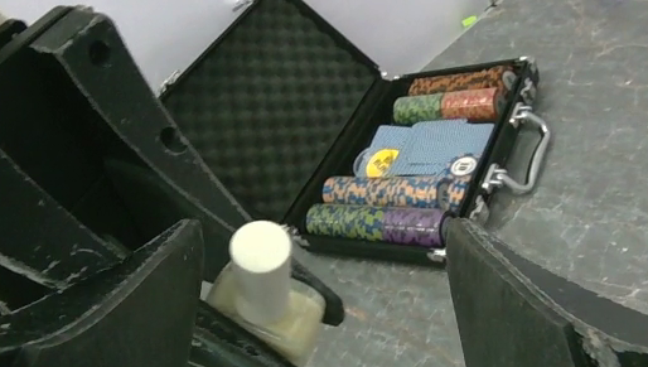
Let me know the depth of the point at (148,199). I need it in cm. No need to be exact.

18 centimetres.

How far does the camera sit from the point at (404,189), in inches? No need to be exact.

22 inches.

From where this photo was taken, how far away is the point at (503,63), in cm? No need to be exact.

66 centimetres.

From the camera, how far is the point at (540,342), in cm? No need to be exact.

8 centimetres.

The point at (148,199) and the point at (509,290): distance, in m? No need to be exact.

0.12 metres.

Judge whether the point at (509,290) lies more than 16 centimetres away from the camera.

No.

